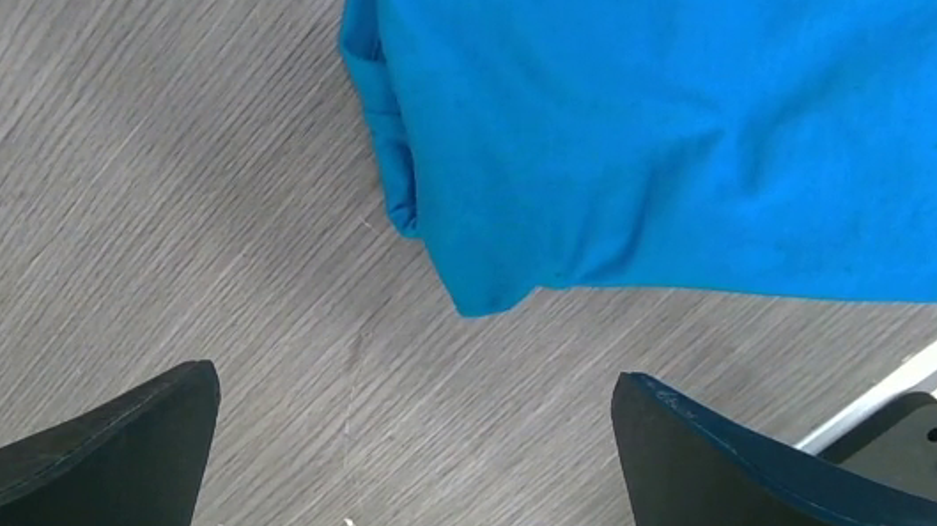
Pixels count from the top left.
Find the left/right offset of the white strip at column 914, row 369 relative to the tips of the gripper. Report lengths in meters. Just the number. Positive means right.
+0.186
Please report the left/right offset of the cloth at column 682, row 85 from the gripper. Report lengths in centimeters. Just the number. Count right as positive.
+7.3
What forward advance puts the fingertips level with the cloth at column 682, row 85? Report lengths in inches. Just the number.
3.4
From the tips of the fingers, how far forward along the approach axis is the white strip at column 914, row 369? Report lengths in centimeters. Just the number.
6.6
